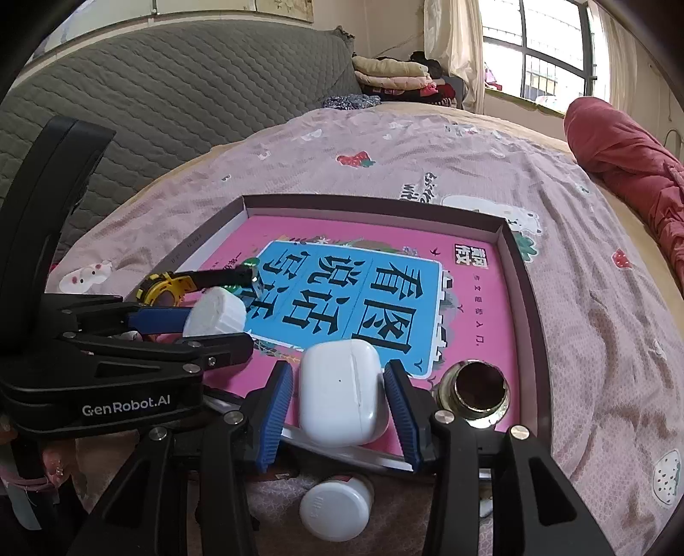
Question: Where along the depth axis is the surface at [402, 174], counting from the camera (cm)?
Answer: 37.7 cm

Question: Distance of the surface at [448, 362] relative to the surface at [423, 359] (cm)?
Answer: 1.6 cm

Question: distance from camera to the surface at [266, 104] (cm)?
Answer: 79.5 cm

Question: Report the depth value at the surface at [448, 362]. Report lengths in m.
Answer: 0.147 m

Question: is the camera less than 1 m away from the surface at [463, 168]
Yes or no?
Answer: yes

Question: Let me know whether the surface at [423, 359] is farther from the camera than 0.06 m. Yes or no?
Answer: yes

